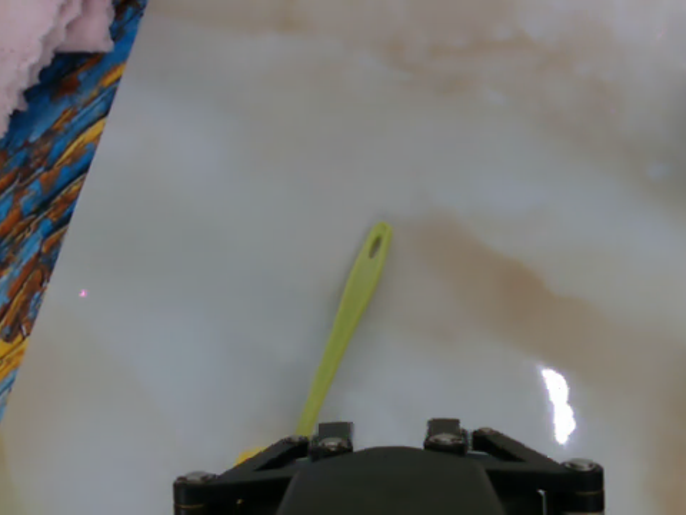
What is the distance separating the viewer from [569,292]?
0.355 m

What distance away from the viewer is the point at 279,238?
356 mm

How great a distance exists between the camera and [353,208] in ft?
1.169

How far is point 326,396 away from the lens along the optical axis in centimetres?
35.5

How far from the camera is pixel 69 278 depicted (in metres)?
0.357

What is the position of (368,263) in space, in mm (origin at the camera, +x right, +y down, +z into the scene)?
(14, 4, 351)

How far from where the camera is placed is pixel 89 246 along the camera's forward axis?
14.04 inches

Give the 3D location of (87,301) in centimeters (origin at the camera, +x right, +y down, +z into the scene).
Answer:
(-13.5, 2.3, 35.6)

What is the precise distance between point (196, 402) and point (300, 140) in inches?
6.01

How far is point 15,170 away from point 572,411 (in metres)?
0.328

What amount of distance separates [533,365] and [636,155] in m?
0.133

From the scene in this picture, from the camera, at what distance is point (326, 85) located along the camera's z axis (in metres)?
0.357

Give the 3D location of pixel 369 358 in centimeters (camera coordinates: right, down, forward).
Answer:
(1.5, 5.6, 35.5)

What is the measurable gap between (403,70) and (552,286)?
14.6 cm

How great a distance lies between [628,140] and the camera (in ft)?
1.169

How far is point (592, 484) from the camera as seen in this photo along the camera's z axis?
0.396 feet

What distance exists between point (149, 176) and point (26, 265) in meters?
0.079

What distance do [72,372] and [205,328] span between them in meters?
0.073
